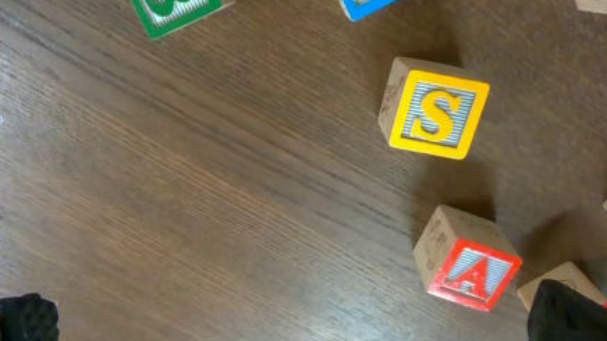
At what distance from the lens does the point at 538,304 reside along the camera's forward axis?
0.090 meters

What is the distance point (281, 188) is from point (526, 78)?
0.116 m

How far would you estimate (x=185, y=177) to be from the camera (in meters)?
0.214

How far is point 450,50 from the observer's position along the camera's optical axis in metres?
0.188

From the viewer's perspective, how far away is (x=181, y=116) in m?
0.202

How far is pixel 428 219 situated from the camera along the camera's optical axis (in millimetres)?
219

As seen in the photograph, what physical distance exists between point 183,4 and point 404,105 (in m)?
0.087

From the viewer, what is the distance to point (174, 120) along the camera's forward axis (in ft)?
0.665

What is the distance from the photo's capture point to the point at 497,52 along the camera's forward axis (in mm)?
188

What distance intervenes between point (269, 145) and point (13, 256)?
0.155 m

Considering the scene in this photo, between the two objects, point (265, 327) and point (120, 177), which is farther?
point (265, 327)

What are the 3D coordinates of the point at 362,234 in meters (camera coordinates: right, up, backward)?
(0.029, -0.031, -0.224)

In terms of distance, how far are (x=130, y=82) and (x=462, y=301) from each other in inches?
6.87

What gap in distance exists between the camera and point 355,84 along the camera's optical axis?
0.195 m

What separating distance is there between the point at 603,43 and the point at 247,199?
0.542 ft

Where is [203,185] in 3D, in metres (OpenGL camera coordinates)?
(-0.048, -0.007, -0.215)

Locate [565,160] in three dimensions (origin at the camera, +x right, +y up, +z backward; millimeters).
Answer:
(116, 4, -206)

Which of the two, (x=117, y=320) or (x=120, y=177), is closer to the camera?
(x=120, y=177)

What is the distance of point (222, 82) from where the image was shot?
19.5 centimetres

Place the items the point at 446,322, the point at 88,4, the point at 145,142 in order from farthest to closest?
1. the point at 446,322
2. the point at 145,142
3. the point at 88,4

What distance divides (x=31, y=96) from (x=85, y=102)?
26 mm

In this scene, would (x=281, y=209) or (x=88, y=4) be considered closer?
(x=88, y=4)

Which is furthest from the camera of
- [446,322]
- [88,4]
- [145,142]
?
[446,322]
